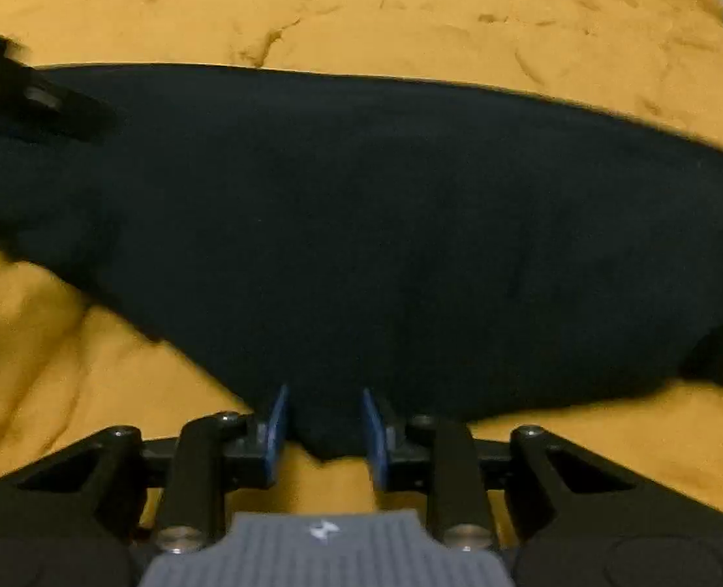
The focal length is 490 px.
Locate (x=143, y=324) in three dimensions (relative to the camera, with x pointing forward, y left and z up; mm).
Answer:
(173, 81, -12)

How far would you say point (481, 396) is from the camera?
0.15m

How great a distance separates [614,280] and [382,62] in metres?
0.25

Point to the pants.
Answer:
(430,235)

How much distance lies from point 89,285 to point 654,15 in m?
0.82

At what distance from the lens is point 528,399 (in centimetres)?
15.2

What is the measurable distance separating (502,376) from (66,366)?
151 mm

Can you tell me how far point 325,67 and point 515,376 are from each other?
268mm

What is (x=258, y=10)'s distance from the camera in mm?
452

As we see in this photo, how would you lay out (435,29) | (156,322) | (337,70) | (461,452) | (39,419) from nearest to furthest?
(461,452) → (39,419) → (156,322) → (337,70) → (435,29)

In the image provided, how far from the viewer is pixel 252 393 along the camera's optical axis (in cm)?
13.8

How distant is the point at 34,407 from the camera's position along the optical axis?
14.2 centimetres

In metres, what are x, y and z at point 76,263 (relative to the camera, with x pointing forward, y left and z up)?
(0.183, 0.118, 0.012)

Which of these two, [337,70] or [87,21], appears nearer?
[337,70]

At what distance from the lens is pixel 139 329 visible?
0.17m

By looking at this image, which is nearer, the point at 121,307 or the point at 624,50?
the point at 121,307

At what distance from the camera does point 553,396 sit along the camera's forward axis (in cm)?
15.7

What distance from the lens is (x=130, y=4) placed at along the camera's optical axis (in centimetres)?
49.6
